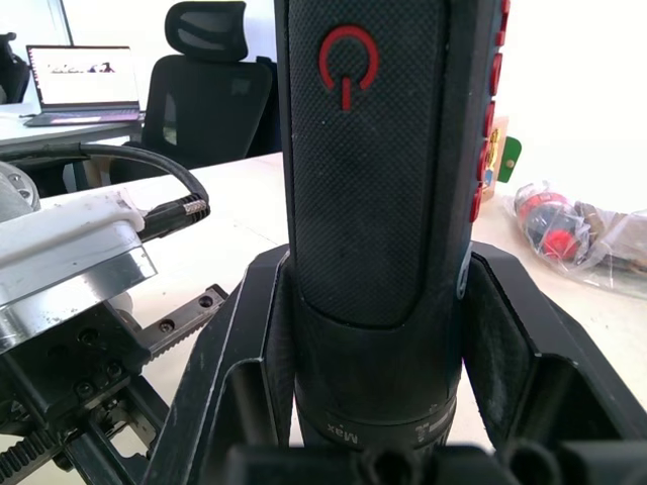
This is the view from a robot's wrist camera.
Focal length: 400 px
What distance is the point at (66, 256) from the camera at?
1: 0.157 metres 2: 0.094 metres 3: 0.034 metres 4: 0.057 metres
Answer: 2
Estimate the camera's range to the point at (642, 296).
1: 0.377 metres 2: 0.188 metres 3: 0.757 metres 4: 0.093 metres
Answer: 1
What's the length of the vector from the point at (511, 355) to the point at (369, 155)?
1: 0.107 metres 2: 0.180 metres 3: 0.064 metres 4: 0.038 metres
Answer: 4
Say whether the point at (31, 290) is located less than 0.043 metres from the camera that shot this.
1: No 2: Yes
Answer: 1
Estimate the camera's range to the point at (369, 155).
1: 0.097 metres 2: 0.060 metres 3: 0.037 metres
Answer: 2
How far away does the point at (303, 313) sit from the point where this was shot?
1: 0.078 metres 2: 0.153 metres 3: 0.039 metres
Answer: 1
Estimate the camera's range to the point at (299, 71).
1: 0.088 metres 2: 0.127 metres 3: 0.061 metres
Answer: 3
